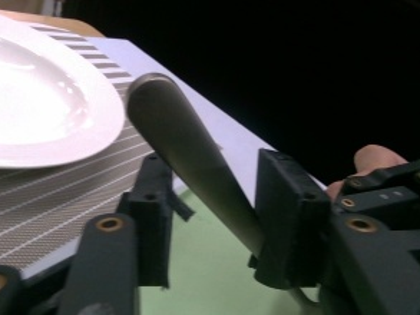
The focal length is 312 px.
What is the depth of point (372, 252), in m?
0.064
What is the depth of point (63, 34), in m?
0.432
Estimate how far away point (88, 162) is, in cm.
25.6
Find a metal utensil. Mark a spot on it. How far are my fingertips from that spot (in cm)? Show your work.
Where the fingertips would meet: pixel (210, 177), depth: about 11.2 cm
Metal utensil: pixel (195, 168), depth: about 8.4 cm
Forward = object depth - fingertip depth = 8.4 - 11.2 = -2.8 cm
Right of the fingertips: about -0.7 cm
Down from the fingertips: about -0.3 cm
Total distance = sqrt(forward^2 + right^2 + down^2) = sqrt((-2.8)^2 + (-0.7)^2 + (-0.3)^2) = 2.9 cm
